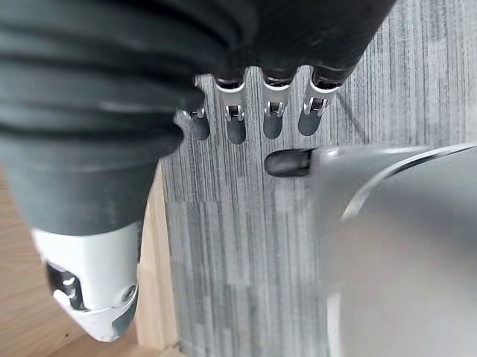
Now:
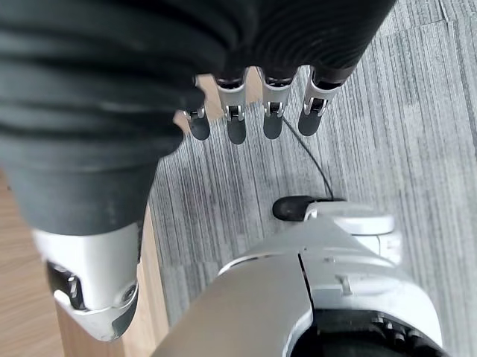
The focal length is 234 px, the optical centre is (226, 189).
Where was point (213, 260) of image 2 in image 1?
[213, 201]
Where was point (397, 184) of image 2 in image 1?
[408, 130]
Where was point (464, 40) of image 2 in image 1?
out of view
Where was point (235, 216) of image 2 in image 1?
[237, 159]
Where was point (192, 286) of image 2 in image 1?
[193, 224]
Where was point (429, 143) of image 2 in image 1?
[451, 86]
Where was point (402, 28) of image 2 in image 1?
out of view
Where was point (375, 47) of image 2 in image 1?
out of view
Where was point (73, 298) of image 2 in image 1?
on the gripper
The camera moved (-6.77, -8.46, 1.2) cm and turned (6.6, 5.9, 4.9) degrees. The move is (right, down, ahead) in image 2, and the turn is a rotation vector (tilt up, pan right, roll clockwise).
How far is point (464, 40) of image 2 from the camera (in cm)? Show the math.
Match in image 1: out of view, so can't triangulate
Estimated depth ≈ 50.6 cm
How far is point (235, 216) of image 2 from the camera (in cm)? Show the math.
Match in image 1: (237, 159)
Lens distortion: small
With the camera's turn undone = (237, 159) rotated by (-6.6, -5.9, -4.9) degrees = (211, 186)
Disparity in y = 186 − 216 = -30 px
Pixels from centre = 186 − 189 = -3 px
Depth = (focal length × move down − pixels from centre × move ahead) ÷ disparity = (234 × (-8.46) − (-3) × 1.2) ÷ (-30) = (-1979.64 − (-3.6)) ÷ (-30) = -1976.04 ÷ (-30) = 65.9 cm
